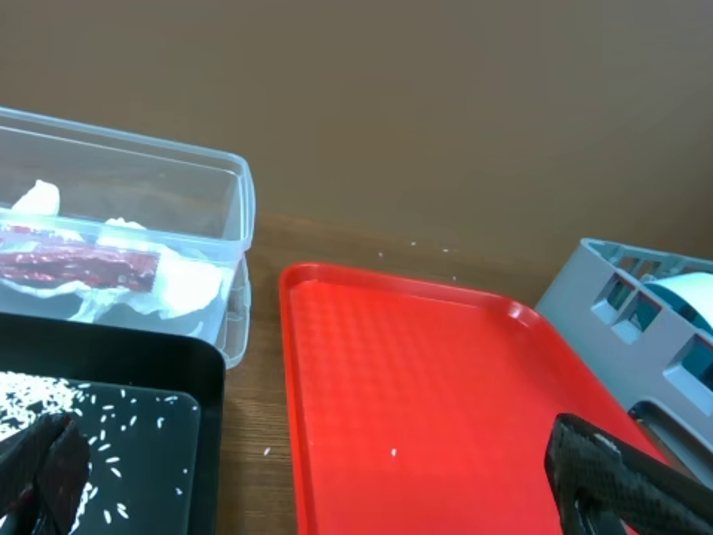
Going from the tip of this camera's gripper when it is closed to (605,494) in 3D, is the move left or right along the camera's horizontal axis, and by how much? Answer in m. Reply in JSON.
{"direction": "right", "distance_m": 0.048}

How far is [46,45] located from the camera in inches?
18.38

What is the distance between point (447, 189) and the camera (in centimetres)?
65.2

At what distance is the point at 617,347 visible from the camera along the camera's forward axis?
476 millimetres

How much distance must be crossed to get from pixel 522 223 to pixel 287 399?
0.494 meters

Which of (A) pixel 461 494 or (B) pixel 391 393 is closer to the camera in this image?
(A) pixel 461 494

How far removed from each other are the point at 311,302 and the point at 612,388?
294 millimetres

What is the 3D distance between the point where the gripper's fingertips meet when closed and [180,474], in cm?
20.9

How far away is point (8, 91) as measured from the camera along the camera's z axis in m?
0.479

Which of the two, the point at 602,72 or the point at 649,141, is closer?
the point at 602,72

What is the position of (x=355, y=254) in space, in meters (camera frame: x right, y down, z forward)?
(-0.002, -0.015, 0.584)

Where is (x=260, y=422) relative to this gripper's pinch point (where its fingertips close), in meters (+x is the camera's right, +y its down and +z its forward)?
(-0.056, 0.070, 0.223)

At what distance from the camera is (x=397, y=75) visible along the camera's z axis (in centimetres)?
56.3

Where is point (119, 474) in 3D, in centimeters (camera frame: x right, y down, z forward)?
(-12.9, 11.3, 25.1)

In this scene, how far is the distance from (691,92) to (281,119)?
53.4cm

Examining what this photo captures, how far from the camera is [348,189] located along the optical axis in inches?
24.44

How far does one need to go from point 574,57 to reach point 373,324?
417 millimetres

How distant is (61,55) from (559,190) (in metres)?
0.635

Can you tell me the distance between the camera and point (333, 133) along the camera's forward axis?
0.580m

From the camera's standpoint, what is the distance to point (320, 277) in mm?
497

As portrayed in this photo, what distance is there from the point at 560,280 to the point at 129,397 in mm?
458

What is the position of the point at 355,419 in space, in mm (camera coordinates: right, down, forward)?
(-1, 109, 344)

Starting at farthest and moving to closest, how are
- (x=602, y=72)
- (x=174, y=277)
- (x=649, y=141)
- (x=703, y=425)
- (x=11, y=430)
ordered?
(x=649, y=141) → (x=602, y=72) → (x=703, y=425) → (x=174, y=277) → (x=11, y=430)

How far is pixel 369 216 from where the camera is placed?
64.7cm

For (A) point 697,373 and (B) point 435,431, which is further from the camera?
(A) point 697,373

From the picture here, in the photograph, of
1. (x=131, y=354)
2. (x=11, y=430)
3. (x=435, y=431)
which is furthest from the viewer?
(x=435, y=431)

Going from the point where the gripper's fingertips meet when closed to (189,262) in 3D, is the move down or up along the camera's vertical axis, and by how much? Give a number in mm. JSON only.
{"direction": "up", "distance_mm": 37}
